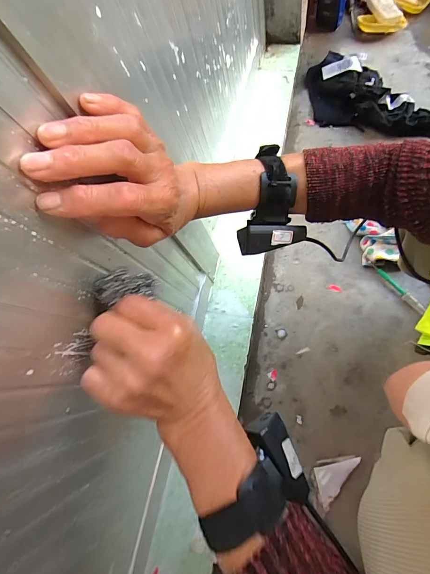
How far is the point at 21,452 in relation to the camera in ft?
0.797

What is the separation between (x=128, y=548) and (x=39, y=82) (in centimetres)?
52.9

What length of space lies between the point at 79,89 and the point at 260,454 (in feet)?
1.001

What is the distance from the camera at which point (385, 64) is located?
2.280ft

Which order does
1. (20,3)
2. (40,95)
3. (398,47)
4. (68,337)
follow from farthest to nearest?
(398,47)
(68,337)
(40,95)
(20,3)

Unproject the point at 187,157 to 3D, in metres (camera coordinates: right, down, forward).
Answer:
(-0.036, -0.186, 0.446)

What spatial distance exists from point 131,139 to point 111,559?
0.466 m

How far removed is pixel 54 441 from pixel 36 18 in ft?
0.869

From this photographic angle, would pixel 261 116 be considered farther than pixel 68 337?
Yes

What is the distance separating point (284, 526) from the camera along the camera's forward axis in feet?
0.831

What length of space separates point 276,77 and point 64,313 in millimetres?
742

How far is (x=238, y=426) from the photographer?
281 millimetres

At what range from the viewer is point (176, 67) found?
0.360 meters

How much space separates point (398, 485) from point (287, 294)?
1.289ft

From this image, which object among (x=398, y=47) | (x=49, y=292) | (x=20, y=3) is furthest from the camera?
(x=398, y=47)

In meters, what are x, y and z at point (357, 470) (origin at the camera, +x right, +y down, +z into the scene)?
(0.229, 0.280, 0.530)

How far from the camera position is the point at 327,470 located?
1.769 ft

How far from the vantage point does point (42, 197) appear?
0.195 metres

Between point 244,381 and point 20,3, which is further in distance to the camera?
point 244,381

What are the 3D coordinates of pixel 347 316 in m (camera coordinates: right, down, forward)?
(0.253, 0.052, 0.590)

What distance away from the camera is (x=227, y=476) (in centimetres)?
26.1

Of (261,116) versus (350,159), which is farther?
(261,116)

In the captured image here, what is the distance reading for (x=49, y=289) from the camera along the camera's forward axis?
0.227 m
